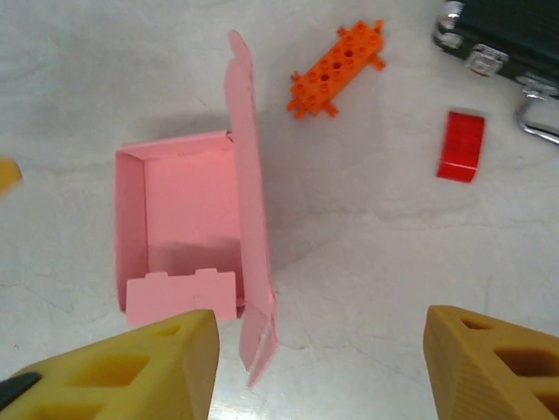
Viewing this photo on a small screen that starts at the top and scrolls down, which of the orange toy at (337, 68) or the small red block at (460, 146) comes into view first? The orange toy
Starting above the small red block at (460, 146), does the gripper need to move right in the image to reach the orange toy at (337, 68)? No
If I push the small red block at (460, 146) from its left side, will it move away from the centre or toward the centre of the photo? Away from the centre
